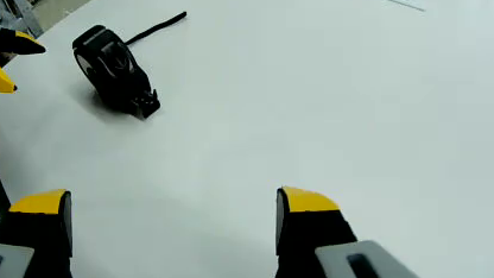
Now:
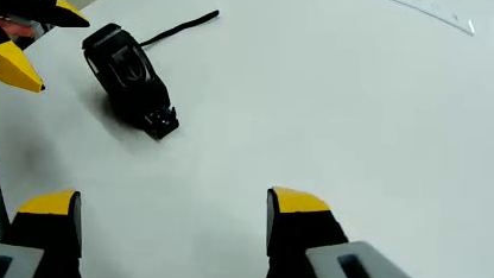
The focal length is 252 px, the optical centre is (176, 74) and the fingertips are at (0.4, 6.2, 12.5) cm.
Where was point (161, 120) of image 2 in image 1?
[145, 101]
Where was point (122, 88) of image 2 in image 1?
[111, 77]
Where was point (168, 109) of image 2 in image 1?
[149, 93]
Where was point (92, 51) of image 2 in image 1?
[82, 49]
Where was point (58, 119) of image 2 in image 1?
[50, 113]
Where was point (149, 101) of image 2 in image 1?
[132, 90]
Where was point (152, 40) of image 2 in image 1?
[129, 42]
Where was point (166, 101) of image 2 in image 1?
[148, 87]
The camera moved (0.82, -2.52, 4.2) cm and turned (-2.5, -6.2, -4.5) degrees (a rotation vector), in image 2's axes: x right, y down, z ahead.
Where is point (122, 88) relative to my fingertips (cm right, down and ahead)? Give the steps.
Match in image 1: (111, 77)
Lens distortion: small
Corrected for the turn = (111, 77) rotated by (2.5, 6.2, 4.5) degrees = (140, 62)
Disparity in y = 62 - 88 = -26 px
Pixels from centre = 62 - 74 = -12 px
Depth = (focal length · move down - pixels from centre · move ahead) / disparity = (252 · (-2.52) - (-12) · 4.2) / (-26) = (-635.04 - (-50.4)) / (-26) = -584.64 / (-26) = 22.5 cm
Right of the camera = (x - centre x) · depth / focal length = (122 - 176) · 22.5 / 252 = -4.8 cm
Down from the camera = (y - centre y) · depth / focal length = (88 - 74) · 22.5 / 252 = 1.2 cm
From the fingertips = (right, down, depth) - fingertips = (-4.8, 1.2, 22.5) - (0.4, 6.2, 12.5) = (-5.2, -5.0, 10.0) cm
If I closed now, would that point be between the fingertips? no
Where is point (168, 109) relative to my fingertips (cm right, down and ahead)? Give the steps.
Match in image 1: (149, 93)
Lens distortion: small
Corrected for the turn = (149, 93) rotated by (2.5, 6.2, 4.5) degrees = (175, 81)
Disparity in y = 81 - 109 = -28 px
Pixels from centre = 81 - 74 = 7 px
Depth = (focal length · move down - pixels from centre · move ahead) / disparity = (252 · (-2.52) - 7 · 4.2) / (-28) = (-635.04 - 29.4) / (-28) = -664.44 / (-28) = 23.7 cm
Right of the camera = (x - centre x) · depth / focal length = (168 - 176) · 23.7 / 252 = -0.8 cm
Down from the camera = (y - centre y) · depth / focal length = (109 - 74) · 23.7 / 252 = 3.3 cm
From the fingertips = (right, down, depth) - fingertips = (-0.8, 3.3, 23.7) - (0.4, 6.2, 12.5) = (-1.2, -2.9, 11.2) cm
If I closed now, would that point be between the fingertips? no
